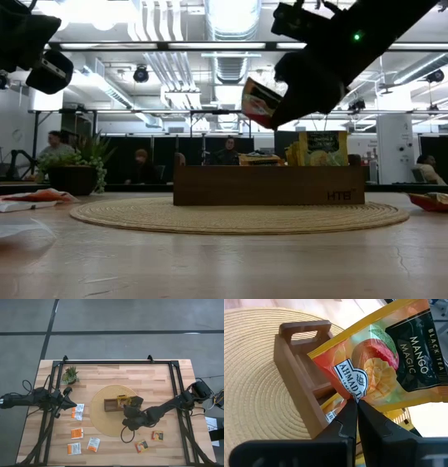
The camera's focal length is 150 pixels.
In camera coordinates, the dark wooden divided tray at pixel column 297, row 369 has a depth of 17 centimetres.
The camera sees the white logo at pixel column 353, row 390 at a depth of 11 centimetres.
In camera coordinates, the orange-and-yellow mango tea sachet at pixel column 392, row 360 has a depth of 11 centimetres.
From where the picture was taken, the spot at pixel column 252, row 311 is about 25 centimetres away.
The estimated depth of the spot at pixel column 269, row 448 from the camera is 4 centimetres.
